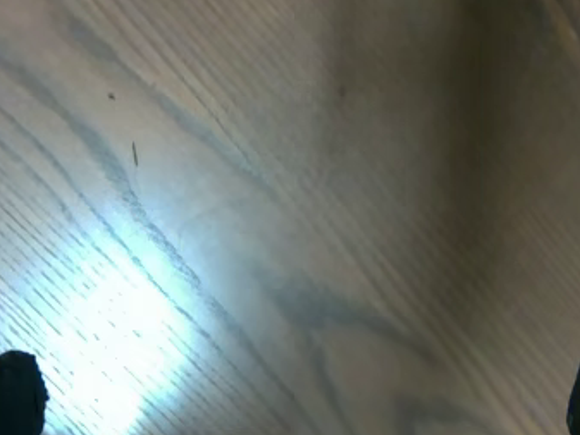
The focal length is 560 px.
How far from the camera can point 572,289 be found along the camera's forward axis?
0.339 meters

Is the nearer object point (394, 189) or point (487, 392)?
point (394, 189)

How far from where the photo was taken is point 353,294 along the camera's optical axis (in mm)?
333

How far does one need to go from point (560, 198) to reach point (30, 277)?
0.313 m

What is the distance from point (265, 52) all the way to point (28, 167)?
5.83 inches

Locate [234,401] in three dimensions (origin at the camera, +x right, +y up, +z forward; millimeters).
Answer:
(-33, -109, 340)

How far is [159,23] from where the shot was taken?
30.5 cm

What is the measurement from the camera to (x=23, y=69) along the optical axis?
1.001ft

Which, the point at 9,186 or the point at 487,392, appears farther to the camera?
the point at 487,392

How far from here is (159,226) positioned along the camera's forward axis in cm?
32.2

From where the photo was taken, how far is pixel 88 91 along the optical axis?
30.8cm

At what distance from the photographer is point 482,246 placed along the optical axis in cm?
33.3

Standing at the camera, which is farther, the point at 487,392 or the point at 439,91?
the point at 487,392

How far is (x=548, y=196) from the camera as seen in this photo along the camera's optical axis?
330 mm

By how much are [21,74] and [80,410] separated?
19.6 centimetres

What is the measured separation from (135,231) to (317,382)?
5.52 inches

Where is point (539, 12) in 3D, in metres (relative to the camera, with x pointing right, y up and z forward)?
(0.144, 0.118, 0.313)

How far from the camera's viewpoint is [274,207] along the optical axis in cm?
32.3

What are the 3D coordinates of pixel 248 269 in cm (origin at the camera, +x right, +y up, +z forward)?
(-2.4, -3.0, 32.8)

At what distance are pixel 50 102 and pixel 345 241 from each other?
0.184 m

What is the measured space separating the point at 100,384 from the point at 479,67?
11.33 inches
